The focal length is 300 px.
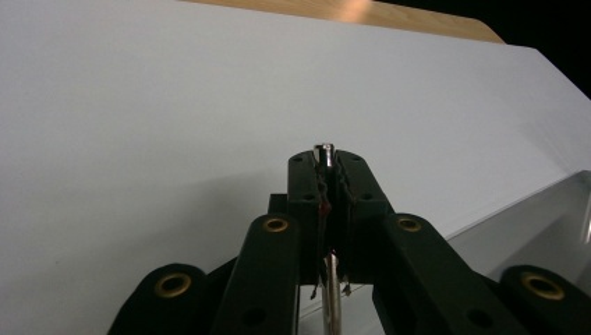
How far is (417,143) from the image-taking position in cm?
20.5

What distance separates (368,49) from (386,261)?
222 mm

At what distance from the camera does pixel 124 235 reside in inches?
4.14

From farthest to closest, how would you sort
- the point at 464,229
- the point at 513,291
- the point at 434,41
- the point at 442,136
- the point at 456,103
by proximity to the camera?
1. the point at 434,41
2. the point at 456,103
3. the point at 442,136
4. the point at 464,229
5. the point at 513,291

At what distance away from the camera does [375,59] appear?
0.813 feet

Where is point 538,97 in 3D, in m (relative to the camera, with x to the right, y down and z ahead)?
(0.290, -0.084, 0.358)

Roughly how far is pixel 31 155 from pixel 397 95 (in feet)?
0.713

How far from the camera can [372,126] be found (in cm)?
19.6

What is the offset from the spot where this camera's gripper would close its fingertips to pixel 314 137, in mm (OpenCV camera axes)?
(1, -24, 55)

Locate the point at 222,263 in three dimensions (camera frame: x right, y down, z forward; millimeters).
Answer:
(-27, 36, 113)

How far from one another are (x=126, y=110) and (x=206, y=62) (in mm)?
56

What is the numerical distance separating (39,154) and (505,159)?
291 millimetres

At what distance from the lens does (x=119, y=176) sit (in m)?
0.116

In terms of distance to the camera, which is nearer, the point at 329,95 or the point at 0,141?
the point at 0,141

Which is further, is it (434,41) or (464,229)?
(434,41)

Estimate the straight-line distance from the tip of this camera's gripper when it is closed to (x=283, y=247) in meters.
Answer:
0.051

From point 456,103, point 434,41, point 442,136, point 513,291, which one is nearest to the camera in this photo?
point 513,291

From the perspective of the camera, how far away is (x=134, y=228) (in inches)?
4.24

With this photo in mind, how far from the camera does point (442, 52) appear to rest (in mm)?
315

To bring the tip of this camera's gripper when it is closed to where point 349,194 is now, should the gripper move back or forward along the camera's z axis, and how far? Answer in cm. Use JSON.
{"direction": "back", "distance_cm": 3.3}

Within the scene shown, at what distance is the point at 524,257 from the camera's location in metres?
0.183

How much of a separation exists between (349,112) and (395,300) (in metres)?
0.143

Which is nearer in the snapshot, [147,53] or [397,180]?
[147,53]

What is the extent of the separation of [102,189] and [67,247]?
0.075ft

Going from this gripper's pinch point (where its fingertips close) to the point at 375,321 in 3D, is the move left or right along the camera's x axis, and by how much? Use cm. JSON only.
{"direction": "right", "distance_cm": 1.9}

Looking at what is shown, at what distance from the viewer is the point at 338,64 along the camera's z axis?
22.1cm

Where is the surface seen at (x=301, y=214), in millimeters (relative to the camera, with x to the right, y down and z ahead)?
(2, 12, 79)
